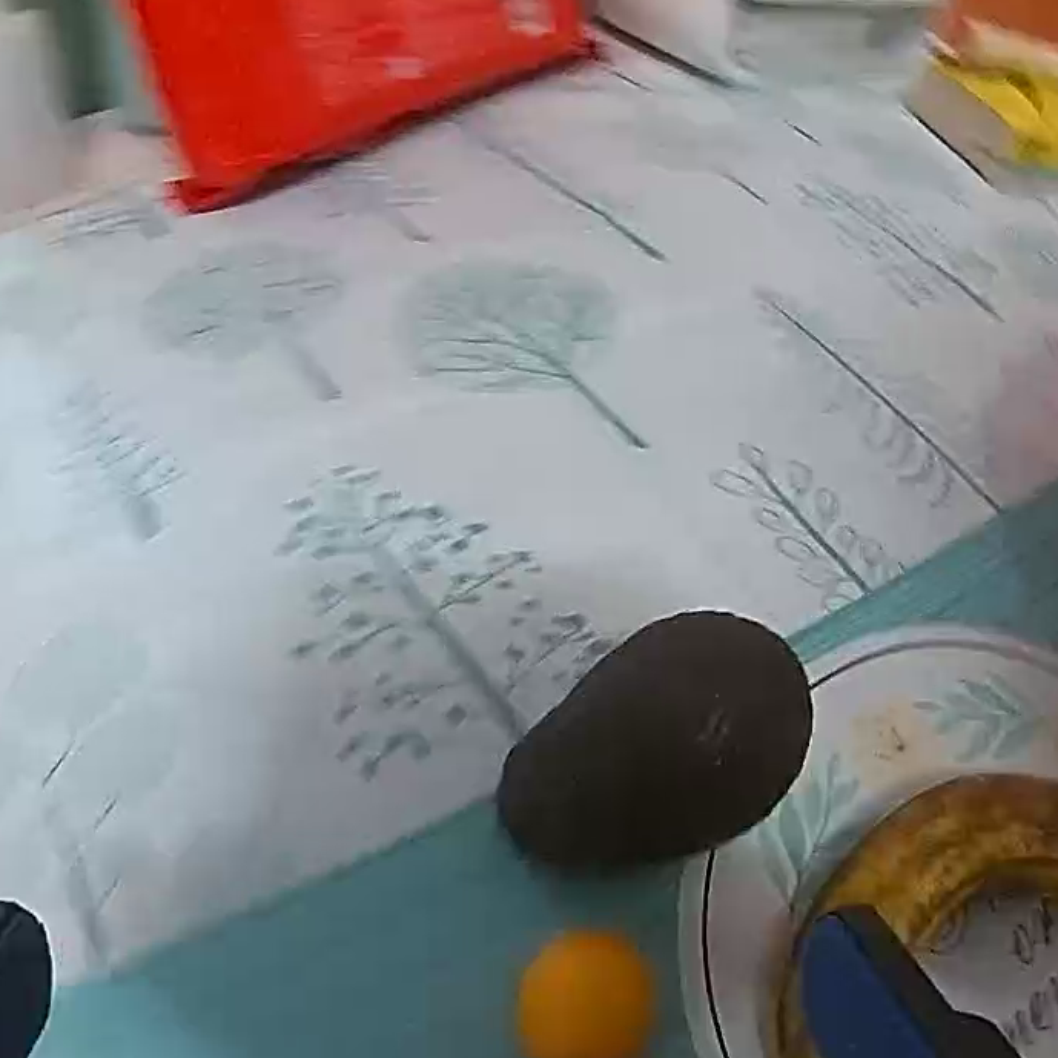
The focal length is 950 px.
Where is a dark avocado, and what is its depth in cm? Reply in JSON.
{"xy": [679, 743], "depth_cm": 20.5}
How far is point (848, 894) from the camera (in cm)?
20.5
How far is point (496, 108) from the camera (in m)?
0.473
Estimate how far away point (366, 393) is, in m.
0.336
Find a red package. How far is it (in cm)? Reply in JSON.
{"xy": [321, 2], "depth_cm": 37.0}
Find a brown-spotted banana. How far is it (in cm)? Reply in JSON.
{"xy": [977, 833], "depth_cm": 20.4}
